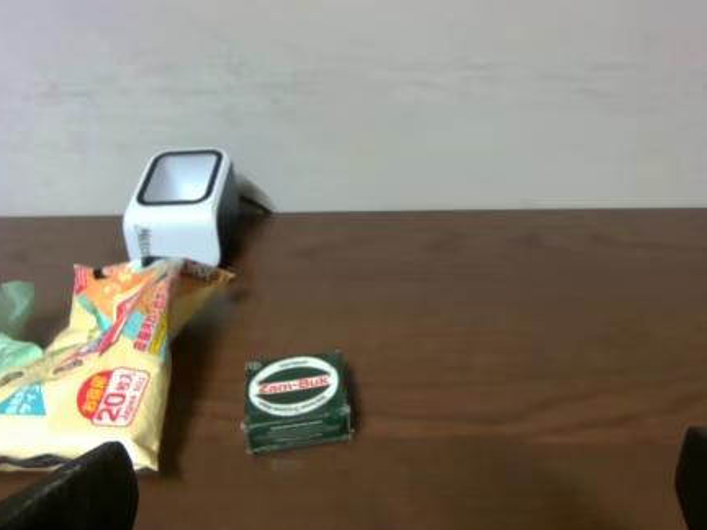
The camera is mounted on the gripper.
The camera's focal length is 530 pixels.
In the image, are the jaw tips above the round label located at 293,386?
No.
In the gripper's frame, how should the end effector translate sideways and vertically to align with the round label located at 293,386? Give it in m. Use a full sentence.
To center the round label located at 293,386 on the tool axis, the gripper moves 0.064 metres left and 0.117 metres down.
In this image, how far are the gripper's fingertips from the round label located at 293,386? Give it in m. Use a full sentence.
From the fingertips, the distance to the round label located at 293,386 comes to 0.241 metres.
